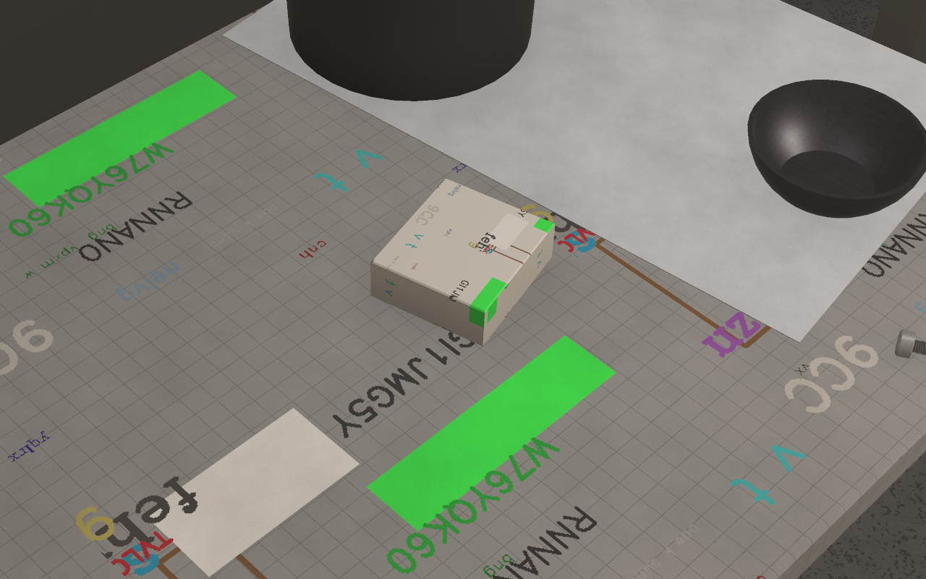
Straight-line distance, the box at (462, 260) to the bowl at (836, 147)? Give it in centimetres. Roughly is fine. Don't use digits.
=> twenty-seven centimetres
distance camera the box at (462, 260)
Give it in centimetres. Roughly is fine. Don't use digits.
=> eighty-eight centimetres
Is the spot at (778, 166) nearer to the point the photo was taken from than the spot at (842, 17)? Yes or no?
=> yes
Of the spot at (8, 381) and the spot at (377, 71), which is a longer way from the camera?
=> the spot at (377, 71)
